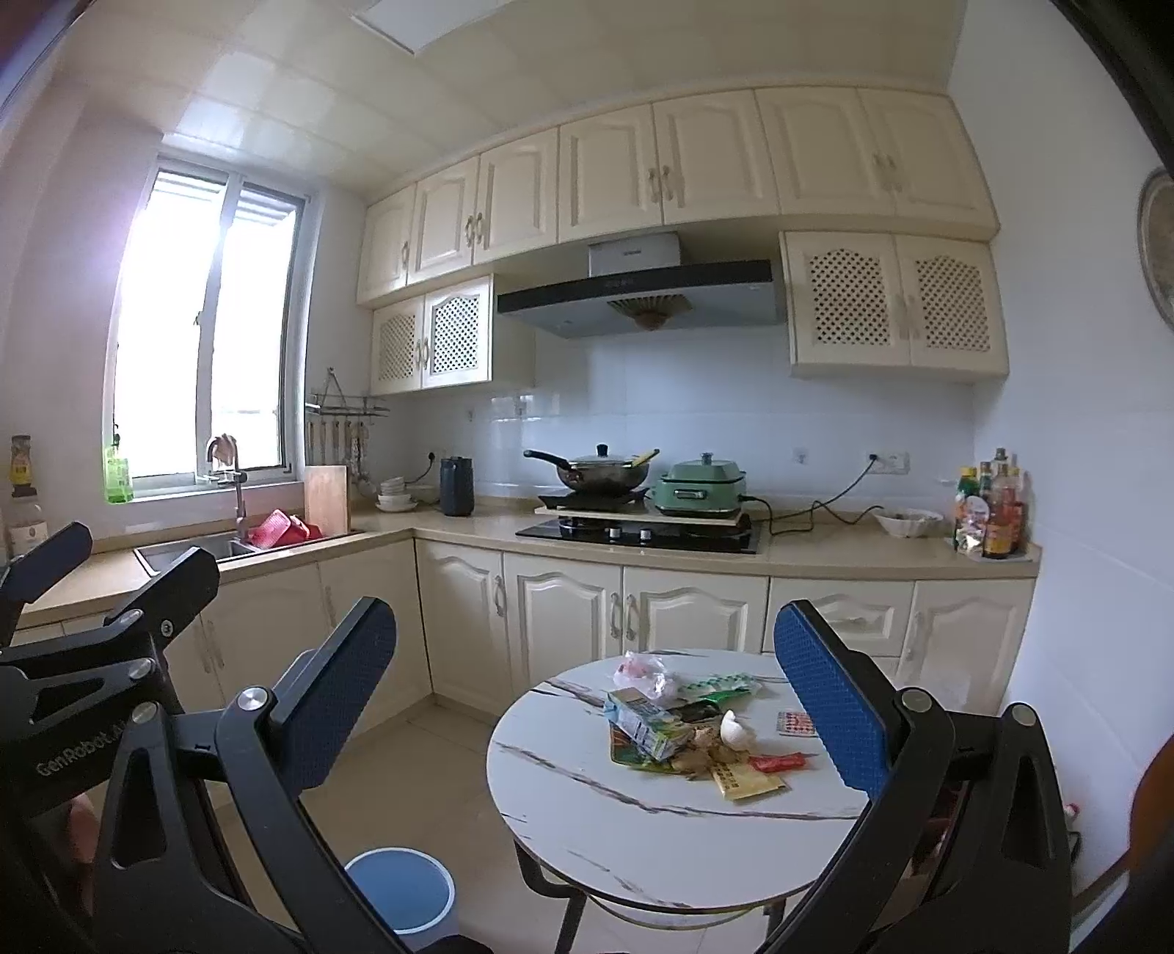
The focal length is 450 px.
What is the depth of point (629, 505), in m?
1.571
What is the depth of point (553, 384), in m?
2.064
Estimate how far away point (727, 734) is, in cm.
51.7
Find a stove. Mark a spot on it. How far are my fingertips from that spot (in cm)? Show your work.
Where the fingertips would meet: pixel (586, 594), depth ≈ 12.9 cm
Stove: pixel (621, 531), depth ≈ 151.9 cm
Forward = object depth - fingertip depth = 151.9 - 12.9 = 139.0 cm
Right of the fingertips ≈ 13.0 cm
Down from the fingertips ≈ 17.4 cm
Total distance = sqrt(forward^2 + right^2 + down^2) = sqrt(139.0^2 + 13.0^2 + 17.4^2) = 140.7 cm
